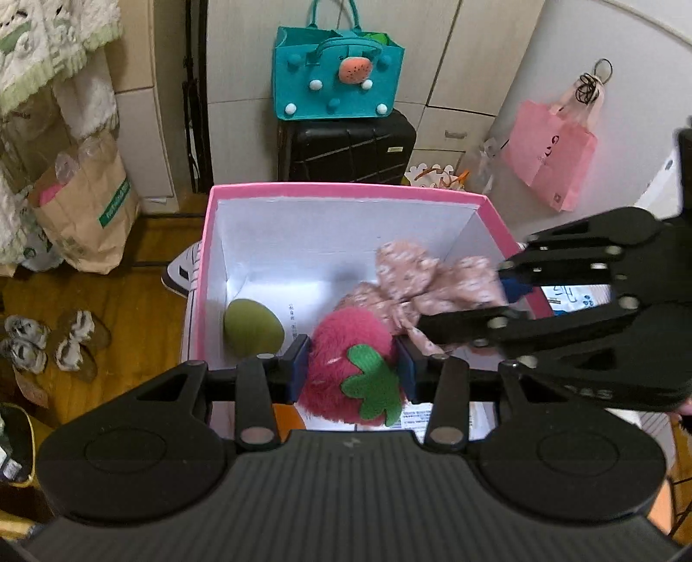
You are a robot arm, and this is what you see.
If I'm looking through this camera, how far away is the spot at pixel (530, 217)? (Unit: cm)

101.5 cm, roughly.

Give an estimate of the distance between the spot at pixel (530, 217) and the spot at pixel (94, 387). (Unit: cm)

Around 155.7 cm, point to point.

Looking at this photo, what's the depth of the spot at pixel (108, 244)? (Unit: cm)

That's 73.0 cm.

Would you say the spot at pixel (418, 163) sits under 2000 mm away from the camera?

Yes

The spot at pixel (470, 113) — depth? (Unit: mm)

Roughly 1049 mm from the viewpoint.

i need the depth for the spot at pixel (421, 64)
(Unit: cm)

84.1 cm, roughly.

